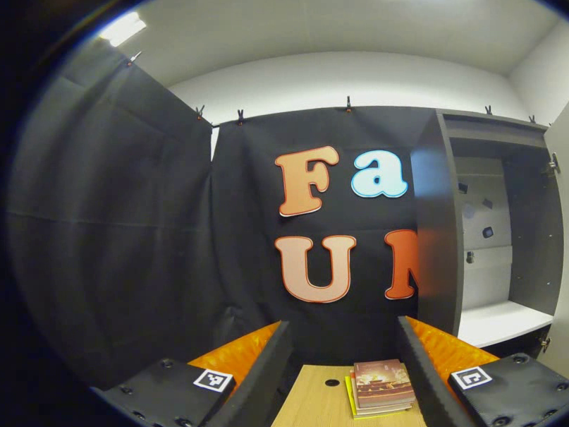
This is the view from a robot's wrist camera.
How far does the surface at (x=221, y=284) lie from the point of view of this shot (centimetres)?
91 centimetres
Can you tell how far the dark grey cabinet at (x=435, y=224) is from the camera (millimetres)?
473 millimetres
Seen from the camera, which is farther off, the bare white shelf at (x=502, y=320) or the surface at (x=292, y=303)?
The surface at (x=292, y=303)
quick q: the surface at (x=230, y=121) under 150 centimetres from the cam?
Yep
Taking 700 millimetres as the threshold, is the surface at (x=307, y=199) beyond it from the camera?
Yep
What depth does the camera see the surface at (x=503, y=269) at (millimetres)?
476 millimetres
